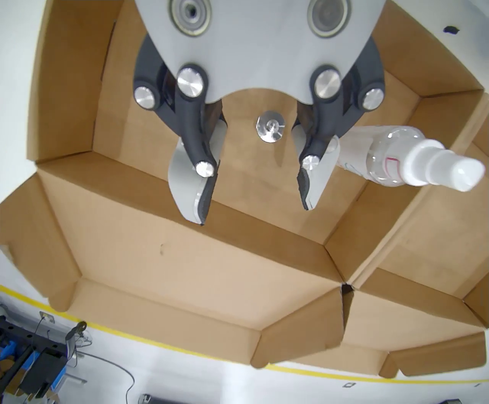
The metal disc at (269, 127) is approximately 0.9 inches in width.
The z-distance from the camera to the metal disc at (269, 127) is 5.8 inches.
